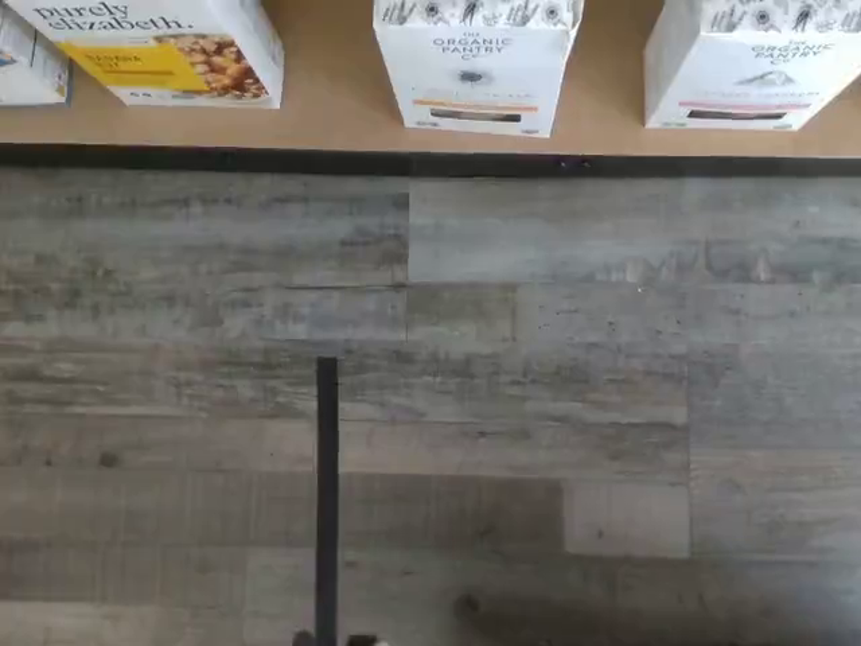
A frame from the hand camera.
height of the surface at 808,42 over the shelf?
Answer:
16.9 centimeters
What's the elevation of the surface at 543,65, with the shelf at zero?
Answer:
13.7 centimeters
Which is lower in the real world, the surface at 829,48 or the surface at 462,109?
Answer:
the surface at 462,109
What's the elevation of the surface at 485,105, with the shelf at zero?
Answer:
6.6 centimeters
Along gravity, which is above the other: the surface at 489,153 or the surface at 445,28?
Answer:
the surface at 445,28
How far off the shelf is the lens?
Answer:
65.8 centimeters
